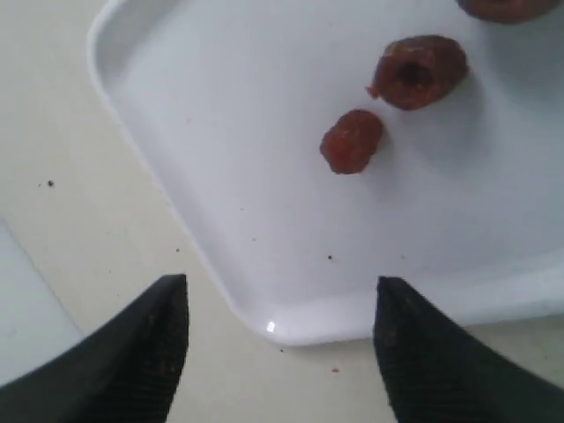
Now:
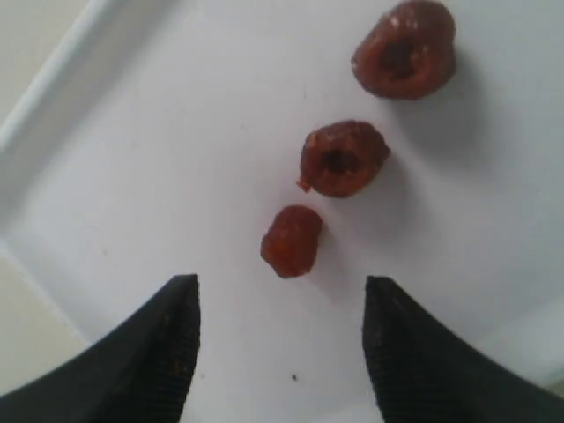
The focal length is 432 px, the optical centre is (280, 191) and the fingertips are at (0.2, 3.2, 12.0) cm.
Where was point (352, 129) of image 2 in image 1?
[436, 44]
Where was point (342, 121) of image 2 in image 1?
[427, 35]
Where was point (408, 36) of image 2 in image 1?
out of view
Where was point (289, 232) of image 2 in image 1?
[349, 134]
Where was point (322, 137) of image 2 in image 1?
[402, 47]
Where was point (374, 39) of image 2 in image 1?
out of view
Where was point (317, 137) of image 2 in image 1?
[397, 47]
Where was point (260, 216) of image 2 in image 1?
[327, 115]
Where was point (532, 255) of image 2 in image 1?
out of view
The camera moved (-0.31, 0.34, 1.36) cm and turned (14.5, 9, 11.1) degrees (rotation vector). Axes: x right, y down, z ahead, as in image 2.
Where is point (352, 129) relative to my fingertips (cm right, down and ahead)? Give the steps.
Match in image 1: (436, 44)
Lens distortion: small, but there's too little parallax to triangulate reliably
Depth ≈ 13.2 cm
Right of the camera = (x - centre x) * depth / focal length = (352 - 280) * 13.2 / 432 = 2.2 cm
Down from the camera = (y - centre y) * depth / focal length = (129 - 191) * 13.2 / 432 = -1.9 cm
Offset = (right, down, depth) - fingertips = (2.2, -1.9, 13.2) - (0.2, 3.2, 12.0) = (2.0, -5.1, 1.2) cm
If I closed now, would that point be between the fingertips? no
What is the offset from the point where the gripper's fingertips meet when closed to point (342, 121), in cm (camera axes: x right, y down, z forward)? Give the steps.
Match in image 1: (427, 35)
Lens distortion: small
With the camera's turn undone = (427, 35) rotated by (-14.5, -9, -11.1) degrees = (329, 137)
Shift in y = 137 - 121 = 16 px
Pixels from centre = 137 - 191 = -54 px
Depth = (focal length * move down - pixels from centre * move ahead) / shift = (432 * 0.34 - (-54) * 1.36) / 16 = (146.88 - (-73.44)) / 16 = 220.32 / 16 = 13.8 cm
Right of the camera = (x - centre x) * depth / focal length = (342 - 280) * 13.8 / 432 = 2.0 cm
Down from the camera = (y - centre y) * depth / focal length = (121 - 191) * 13.8 / 432 = -2.2 cm
Offset = (right, down, depth) - fingertips = (2.0, -2.2, 13.8) - (0.2, 3.2, 12.0) = (1.8, -5.4, 1.8) cm
If I closed now, would that point be between the fingertips? no
